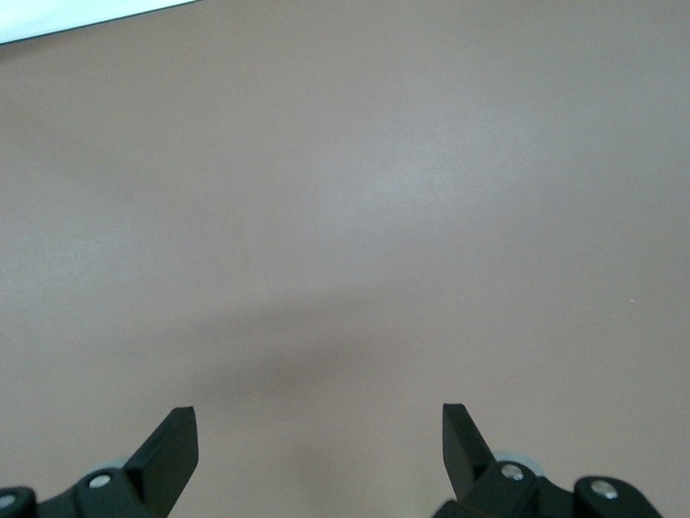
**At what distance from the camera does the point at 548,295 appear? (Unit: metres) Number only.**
0.653

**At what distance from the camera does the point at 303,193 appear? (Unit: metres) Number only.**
0.658

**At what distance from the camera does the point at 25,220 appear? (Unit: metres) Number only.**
0.676

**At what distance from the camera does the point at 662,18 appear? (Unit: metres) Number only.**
0.611

